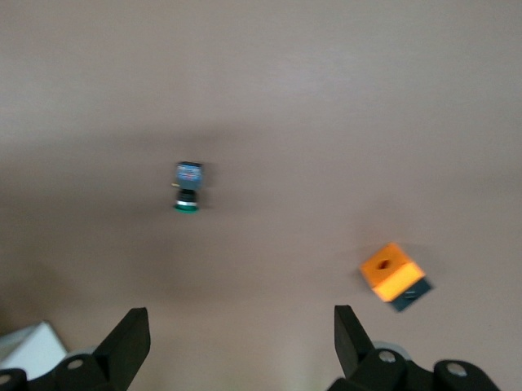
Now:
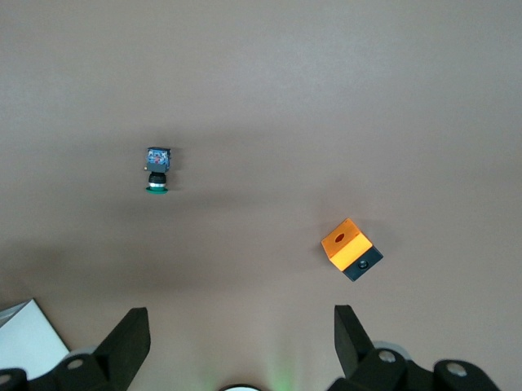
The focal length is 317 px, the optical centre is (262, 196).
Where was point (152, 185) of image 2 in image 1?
[182, 203]
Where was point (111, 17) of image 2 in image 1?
[144, 19]
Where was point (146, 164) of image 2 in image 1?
[176, 180]
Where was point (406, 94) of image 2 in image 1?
[462, 110]
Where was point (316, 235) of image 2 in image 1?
[355, 259]
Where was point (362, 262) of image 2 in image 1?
[409, 293]
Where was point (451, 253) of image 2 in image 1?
[500, 282]
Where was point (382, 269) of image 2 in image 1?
[423, 297]
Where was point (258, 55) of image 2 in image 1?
[303, 64]
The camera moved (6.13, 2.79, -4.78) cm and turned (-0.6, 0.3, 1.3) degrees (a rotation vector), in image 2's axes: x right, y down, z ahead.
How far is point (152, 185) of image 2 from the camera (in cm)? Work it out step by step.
Same point in image 1: (182, 203)
Lens distortion: small
With the camera's turn undone = (182, 203) rotated by (0.6, -0.3, -1.3) degrees = (180, 202)
Shift in x = 180 - 152 = 28 px
Pixels from centre = 180 - 262 = -82 px
Depth = (focal length * move right - pixels from centre * move ahead) / shift = (317 * 6.13 - (-82) * (-4.78)) / 28 = (1943.21 - 391.96) / 28 = 1551.25 / 28 = 55.4 cm
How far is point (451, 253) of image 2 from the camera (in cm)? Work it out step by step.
Same point in image 1: (500, 282)
Lens distortion: small
With the camera's turn undone = (500, 282) rotated by (0.6, -0.3, -1.3) degrees = (499, 273)
Shift in x = 499 - 451 = 48 px
Pixels from centre = 499 - 262 = 237 px
Depth = (focal length * move right - pixels from centre * move ahead) / shift = (317 * 6.13 - 237 * (-4.78)) / 48 = (1943.21 - (-1132.86)) / 48 = 3076.07 / 48 = 64.1 cm
